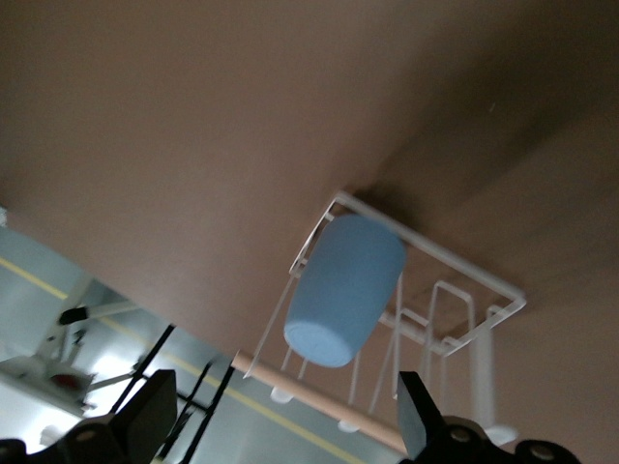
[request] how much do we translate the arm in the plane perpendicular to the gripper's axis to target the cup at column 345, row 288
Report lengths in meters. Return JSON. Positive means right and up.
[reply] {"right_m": 0.03, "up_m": 0.02}
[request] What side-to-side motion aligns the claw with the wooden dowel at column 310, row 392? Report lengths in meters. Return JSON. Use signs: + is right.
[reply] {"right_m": 0.01}
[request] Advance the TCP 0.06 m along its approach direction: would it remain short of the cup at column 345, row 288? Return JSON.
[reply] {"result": true}
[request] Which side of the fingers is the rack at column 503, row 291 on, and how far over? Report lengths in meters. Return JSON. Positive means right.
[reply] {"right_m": 0.20}
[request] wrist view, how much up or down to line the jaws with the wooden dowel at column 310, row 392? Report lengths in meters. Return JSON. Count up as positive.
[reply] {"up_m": -0.07}
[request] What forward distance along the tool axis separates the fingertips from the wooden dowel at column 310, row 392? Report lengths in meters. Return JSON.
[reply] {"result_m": 0.12}
